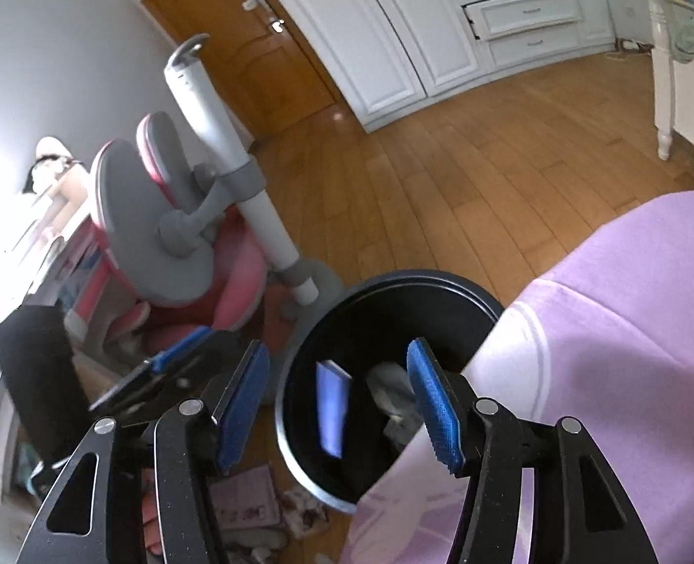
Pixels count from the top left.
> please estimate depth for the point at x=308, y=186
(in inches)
62.7 in.
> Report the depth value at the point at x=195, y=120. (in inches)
18.0 in.
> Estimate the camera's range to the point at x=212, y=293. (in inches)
25.0 in.
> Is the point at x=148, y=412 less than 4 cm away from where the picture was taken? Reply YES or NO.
NO.
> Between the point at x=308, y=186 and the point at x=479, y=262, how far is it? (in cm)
107.6 cm.
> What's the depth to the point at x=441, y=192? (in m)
1.067 m.
